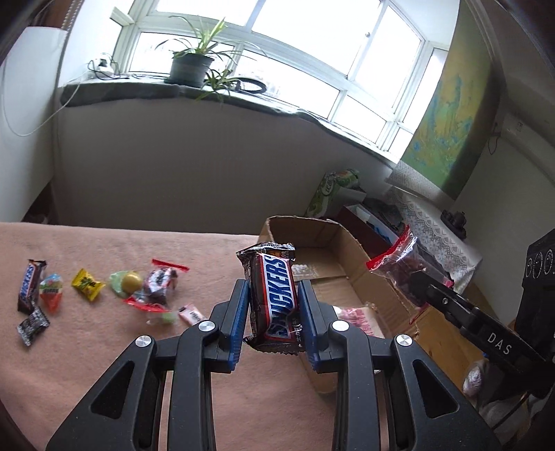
In this picture, how far from the camera is pixel (x=244, y=349)? (Unit: mm) Use a full sentence.
The estimated depth of pixel (x=244, y=349) from the camera is 215mm.

I'd like to know the distance between pixel (x=372, y=254) and pixel (x=151, y=333). (Unit: mm) Use a full sentence.
The vector from pixel (x=372, y=254) to pixel (x=151, y=333) has a length of 786mm.

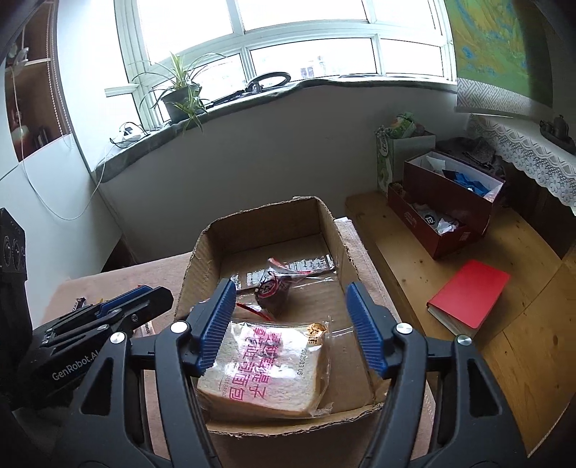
In this picture, how far from the camera is pixel (x=331, y=166)? (Unit: mm) Use a full sentence.
The estimated depth of pixel (x=331, y=166) from the camera is 765mm.

I'd like to know the distance between pixel (x=302, y=157) and pixel (x=448, y=70). (Unit: mm) Use a full sentence.
The vector from pixel (x=302, y=157) to pixel (x=448, y=70) has a length of 1690mm.

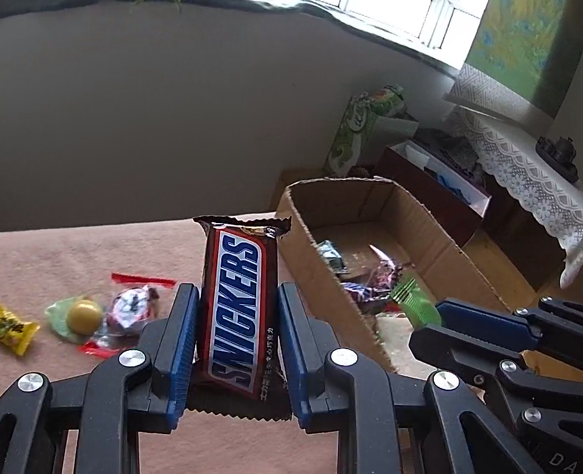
In this picture, how far from the camera is pixel (x=105, y=378)? (Unit: mm) Use a full sentence.
The estimated depth of pixel (x=105, y=378) from the camera is 67mm.

I'd like to know the distance between pixel (x=264, y=241) and pixel (x=100, y=236). (Unit: mm) Use a full sentence.
The vector from pixel (x=264, y=241) to pixel (x=100, y=236) has a length of 229mm.

